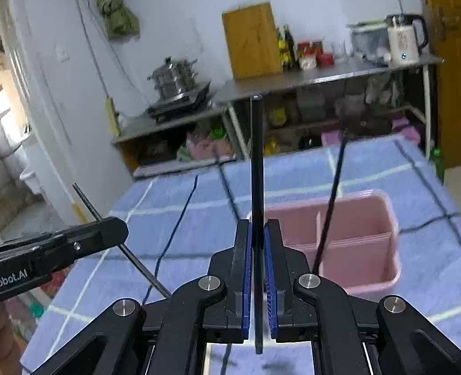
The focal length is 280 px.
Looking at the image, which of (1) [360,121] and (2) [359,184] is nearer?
(2) [359,184]

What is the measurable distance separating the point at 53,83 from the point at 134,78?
698 mm

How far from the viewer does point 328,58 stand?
1336 mm

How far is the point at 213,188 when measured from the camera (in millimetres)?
640

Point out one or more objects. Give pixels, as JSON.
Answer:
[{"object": "black chopstick", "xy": [256, 163]}, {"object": "pink divided utensil holder", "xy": [350, 239]}]

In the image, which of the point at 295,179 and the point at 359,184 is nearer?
the point at 359,184

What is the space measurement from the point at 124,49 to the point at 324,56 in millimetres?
1324

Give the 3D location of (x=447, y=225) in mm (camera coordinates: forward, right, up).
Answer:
(312, 320, -66)

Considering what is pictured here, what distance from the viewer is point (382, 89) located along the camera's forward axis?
4.405 feet

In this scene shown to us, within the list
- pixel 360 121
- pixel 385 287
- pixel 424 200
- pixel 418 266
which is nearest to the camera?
pixel 385 287

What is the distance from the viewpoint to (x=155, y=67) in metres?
1.70

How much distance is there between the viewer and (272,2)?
4.377 ft

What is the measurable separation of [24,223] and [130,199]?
9.625 ft

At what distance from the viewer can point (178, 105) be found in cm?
135.4

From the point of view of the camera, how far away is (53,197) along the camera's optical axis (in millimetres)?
1854

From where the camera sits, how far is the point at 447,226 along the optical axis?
1.020 ft

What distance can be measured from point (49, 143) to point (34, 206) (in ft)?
7.78

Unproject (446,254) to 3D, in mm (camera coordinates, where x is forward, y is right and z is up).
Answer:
(280, 287, -101)
